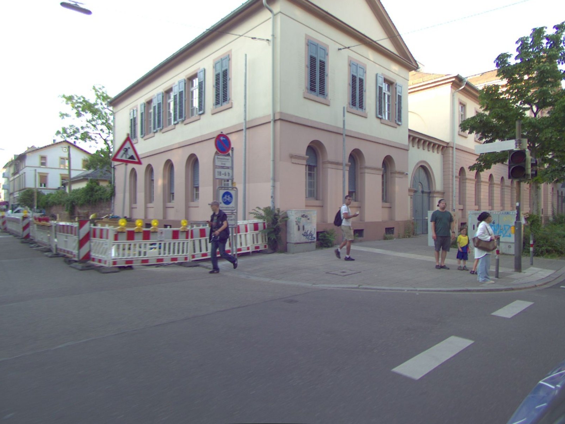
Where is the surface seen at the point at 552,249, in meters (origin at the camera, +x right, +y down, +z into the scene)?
(9.54, 1.28, 12.78)

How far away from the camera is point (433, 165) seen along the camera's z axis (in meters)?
21.2

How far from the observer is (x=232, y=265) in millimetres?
9513

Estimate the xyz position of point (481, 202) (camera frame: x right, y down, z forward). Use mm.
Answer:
(14662, -639, 26392)

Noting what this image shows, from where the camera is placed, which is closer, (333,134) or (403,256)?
(403,256)

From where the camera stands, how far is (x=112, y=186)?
23930 millimetres

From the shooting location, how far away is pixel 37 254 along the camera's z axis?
11821 millimetres

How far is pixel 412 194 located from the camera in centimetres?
1939

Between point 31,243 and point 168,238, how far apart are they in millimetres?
10481

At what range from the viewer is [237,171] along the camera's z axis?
13.7 metres

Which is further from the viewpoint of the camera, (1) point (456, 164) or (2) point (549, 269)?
(1) point (456, 164)

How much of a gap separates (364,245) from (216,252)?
685 centimetres

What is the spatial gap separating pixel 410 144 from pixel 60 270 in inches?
649

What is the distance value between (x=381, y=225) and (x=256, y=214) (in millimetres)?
6761

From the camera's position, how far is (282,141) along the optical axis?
472 inches

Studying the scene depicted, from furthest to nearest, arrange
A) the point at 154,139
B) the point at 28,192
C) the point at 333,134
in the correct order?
the point at 28,192 → the point at 154,139 → the point at 333,134

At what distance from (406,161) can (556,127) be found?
236 inches

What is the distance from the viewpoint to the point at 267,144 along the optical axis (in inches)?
486

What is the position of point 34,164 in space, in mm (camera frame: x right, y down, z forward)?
(-42474, -7825, 58363)

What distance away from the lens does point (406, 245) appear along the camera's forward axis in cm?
1411

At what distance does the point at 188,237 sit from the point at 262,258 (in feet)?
7.39

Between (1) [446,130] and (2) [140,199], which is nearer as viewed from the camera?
(2) [140,199]

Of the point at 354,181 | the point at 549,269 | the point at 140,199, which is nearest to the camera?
the point at 549,269
